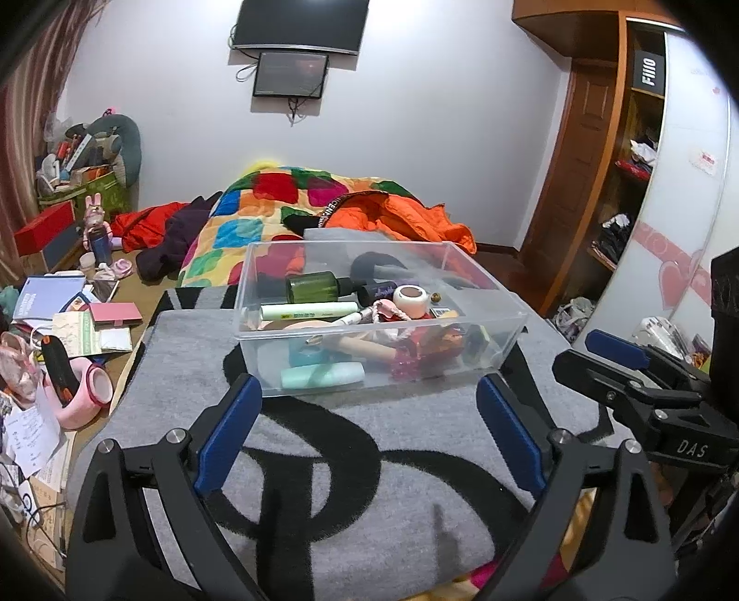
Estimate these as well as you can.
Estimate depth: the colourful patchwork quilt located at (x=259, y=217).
72.8 cm
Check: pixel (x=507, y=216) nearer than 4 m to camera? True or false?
true
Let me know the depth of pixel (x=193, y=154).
133.4 cm
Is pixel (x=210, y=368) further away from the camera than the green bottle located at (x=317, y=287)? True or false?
false
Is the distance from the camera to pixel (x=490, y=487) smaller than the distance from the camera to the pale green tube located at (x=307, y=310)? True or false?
true
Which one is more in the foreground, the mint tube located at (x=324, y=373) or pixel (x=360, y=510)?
pixel (x=360, y=510)
